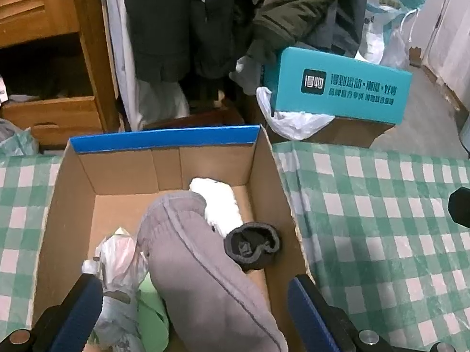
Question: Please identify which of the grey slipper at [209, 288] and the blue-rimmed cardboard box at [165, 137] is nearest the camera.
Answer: That's the grey slipper.

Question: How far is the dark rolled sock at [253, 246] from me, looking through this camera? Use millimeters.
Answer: Depth: 285 mm.

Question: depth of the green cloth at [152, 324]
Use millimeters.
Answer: That's 284 mm.

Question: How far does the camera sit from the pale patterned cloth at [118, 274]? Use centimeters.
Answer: 26.9 cm, roughly.

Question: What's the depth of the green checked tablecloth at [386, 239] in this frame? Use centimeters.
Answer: I'd estimate 35.9 cm.

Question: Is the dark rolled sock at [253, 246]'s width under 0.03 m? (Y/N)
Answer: N

